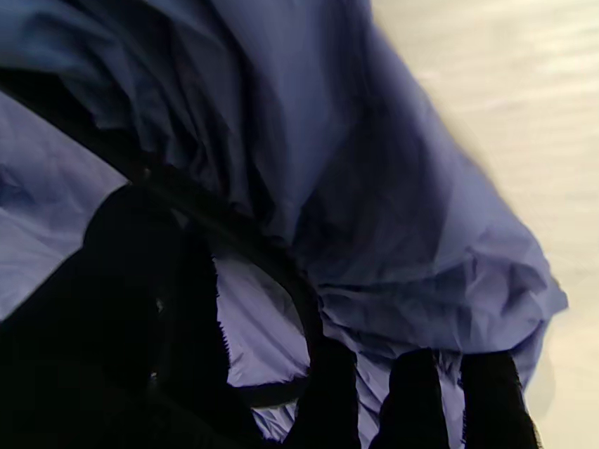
point (471, 115) z distance from camera = 91 millimetres
point (417, 48) camera range = 85 millimetres
lens-to-point (351, 95) distance = 89 millimetres
true distance point (356, 31) to point (571, 145) = 61 millimetres
